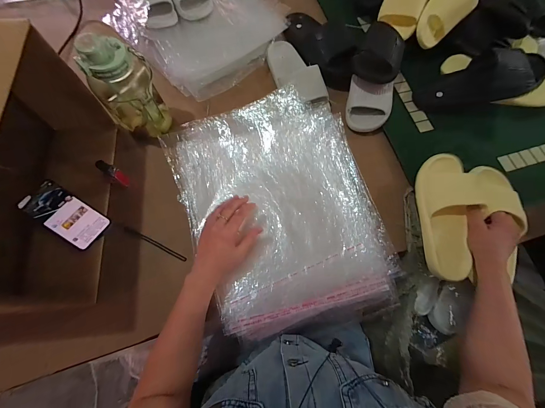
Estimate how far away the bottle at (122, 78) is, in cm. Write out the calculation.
Edge pixels: (95, 33), (152, 137)
Physical size parallel to the image plane ≈ 23.2 cm
Apparent size = √((152 - 95)² + (137 - 33)²) = 119 px
Focal length ≈ 250 px
Distance = focal length · physical size / apparent size = 250 · 23.2 / 119 = 48.7 cm
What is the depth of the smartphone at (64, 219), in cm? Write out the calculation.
Edge pixels: (31, 194), (98, 238)
Physical size parallel to the image plane ≈ 15.8 cm
Apparent size = √((98 - 31)² + (238 - 194)²) = 80 px
Distance = focal length · physical size / apparent size = 250 · 15.8 / 80 = 49.4 cm
